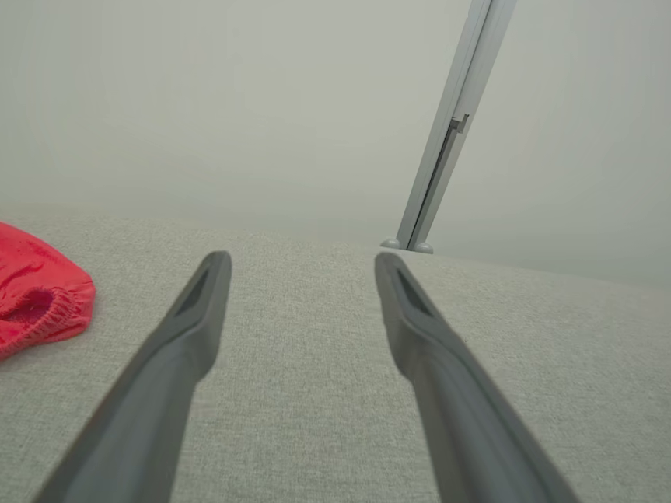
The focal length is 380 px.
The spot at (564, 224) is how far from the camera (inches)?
31.2 inches

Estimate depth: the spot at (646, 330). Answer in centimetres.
41.0 centimetres

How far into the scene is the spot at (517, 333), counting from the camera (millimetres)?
348 millimetres

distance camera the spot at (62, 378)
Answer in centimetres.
21.9 centimetres

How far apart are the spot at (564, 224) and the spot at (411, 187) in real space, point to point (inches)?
13.2 inches

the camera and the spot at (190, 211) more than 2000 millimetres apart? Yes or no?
no

